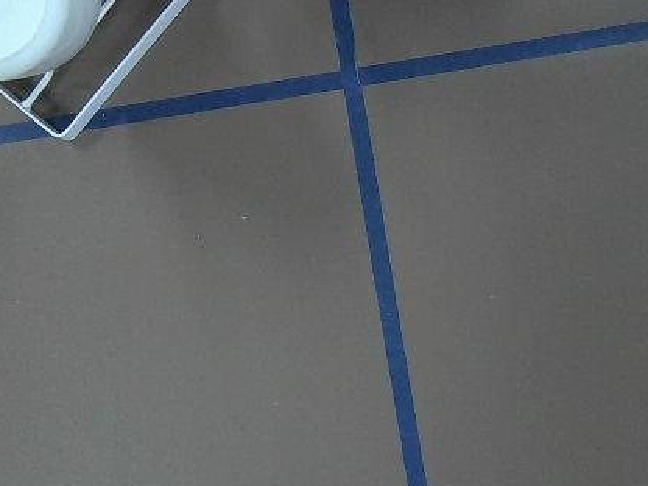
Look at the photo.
Operator: How far away does the spot at (232, 83) sit from the point where this was shot in metres? Round it. Format: JSON
Robot: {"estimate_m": 0.38}
Operator: Could you estimate how far the spot at (111, 343) is from the camera in metres? Round it. Format: JSON
Robot: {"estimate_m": 0.38}
Operator: Depth of the spot at (39, 98) from the viewer in metres? Round it. Format: JSON
Robot: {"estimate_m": 0.37}
Operator: How far does the spot at (382, 379) lie from the point of view of this shot in metres? Round it. Format: JSON
Robot: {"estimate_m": 0.38}
Operator: What's the z-distance of the spot at (327, 153) from the camera in metres? Round it. Format: JSON
Robot: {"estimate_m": 0.38}
